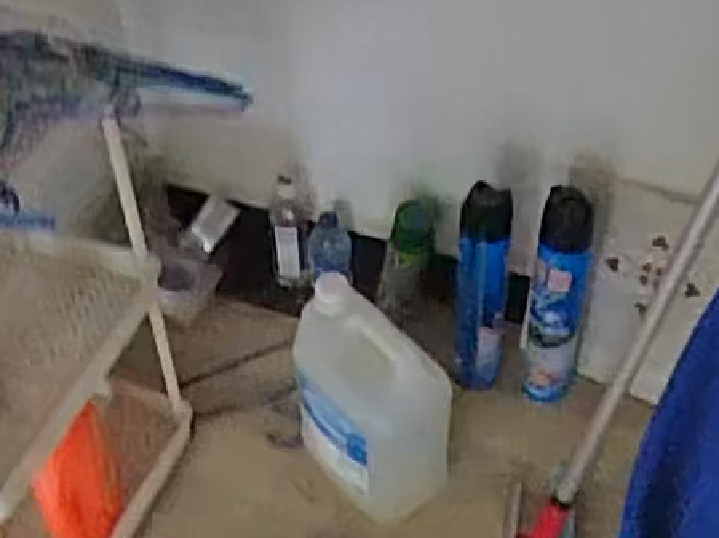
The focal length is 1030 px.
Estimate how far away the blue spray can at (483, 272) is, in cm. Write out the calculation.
Endpoints: (487, 182), (472, 388)
Actual size ≈ 26.8 cm
Size in the image = √((487 - 472)² + (388 - 182)²) = 207 px
Depth = focal length × actual size / size in the image = 1030 × 26.8 / 207 = 133.4 cm
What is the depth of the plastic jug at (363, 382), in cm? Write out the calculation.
Endpoints: (368, 299), (368, 516)
Actual size ≈ 26.1 cm
Size in the image = 516 - 299 = 217 px
Depth = focal length × actual size / size in the image = 1030 × 26.1 / 217 = 123.9 cm
